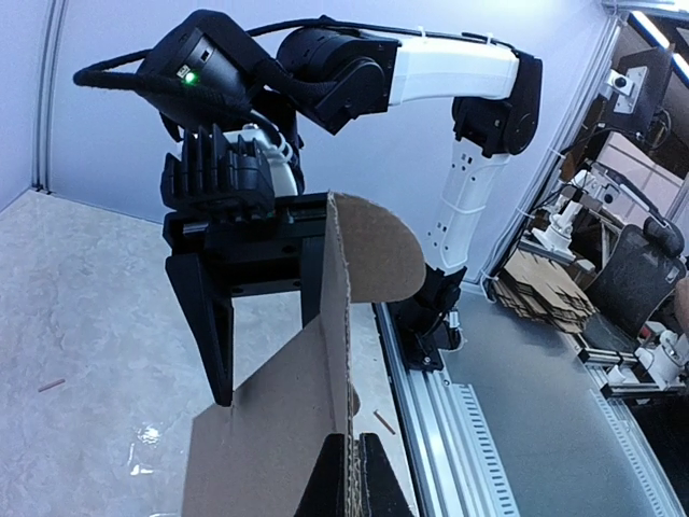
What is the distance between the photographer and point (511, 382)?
1.994ft

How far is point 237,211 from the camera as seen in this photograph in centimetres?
14.2

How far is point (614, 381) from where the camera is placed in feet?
2.351

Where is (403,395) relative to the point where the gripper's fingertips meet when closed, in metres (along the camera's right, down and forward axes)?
(0.079, 0.141, 0.415)

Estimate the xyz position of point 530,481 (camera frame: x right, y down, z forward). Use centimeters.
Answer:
(26.0, 31.4, 43.0)

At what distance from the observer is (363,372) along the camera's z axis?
52.4 centimetres

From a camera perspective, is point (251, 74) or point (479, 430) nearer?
point (251, 74)

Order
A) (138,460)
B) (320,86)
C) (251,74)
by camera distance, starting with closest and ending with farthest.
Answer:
(251,74) < (320,86) < (138,460)

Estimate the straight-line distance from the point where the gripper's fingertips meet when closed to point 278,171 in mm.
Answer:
133

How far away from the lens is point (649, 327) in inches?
61.82

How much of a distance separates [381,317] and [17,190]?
2.446 feet

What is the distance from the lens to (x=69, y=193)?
0.651m

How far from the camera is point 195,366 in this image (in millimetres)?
425

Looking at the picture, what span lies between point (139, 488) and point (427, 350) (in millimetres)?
452

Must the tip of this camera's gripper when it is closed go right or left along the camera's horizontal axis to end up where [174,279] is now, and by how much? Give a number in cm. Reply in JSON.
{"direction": "left", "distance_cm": 8.8}

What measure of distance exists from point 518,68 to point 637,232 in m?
2.278

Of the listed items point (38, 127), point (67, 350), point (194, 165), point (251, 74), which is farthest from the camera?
point (38, 127)

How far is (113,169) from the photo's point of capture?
0.641m

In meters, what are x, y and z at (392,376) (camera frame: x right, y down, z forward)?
(0.069, 0.173, 0.542)

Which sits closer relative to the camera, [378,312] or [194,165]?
[194,165]

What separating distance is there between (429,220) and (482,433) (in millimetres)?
450

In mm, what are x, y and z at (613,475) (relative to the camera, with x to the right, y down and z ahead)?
(463, 375, 469)

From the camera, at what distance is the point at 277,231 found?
0.187 metres

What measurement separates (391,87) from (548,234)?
50.92 inches

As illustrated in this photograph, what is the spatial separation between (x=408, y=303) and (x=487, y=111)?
0.328 m

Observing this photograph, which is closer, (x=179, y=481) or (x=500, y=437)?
(x=179, y=481)

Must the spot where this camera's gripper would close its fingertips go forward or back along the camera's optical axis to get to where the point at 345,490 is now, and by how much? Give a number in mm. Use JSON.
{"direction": "back", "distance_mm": 27}
